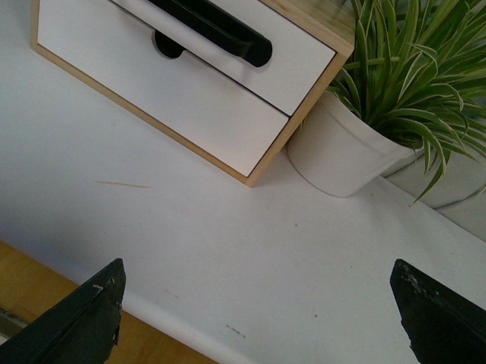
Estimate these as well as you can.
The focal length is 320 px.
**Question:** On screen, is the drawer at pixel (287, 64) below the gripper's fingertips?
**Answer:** No.

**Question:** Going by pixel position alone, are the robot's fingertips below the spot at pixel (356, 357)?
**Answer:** No.

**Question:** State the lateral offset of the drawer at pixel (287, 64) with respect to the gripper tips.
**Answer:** 0.052m to the right.

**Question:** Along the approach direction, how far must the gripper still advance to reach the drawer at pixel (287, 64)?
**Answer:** 0.271m.

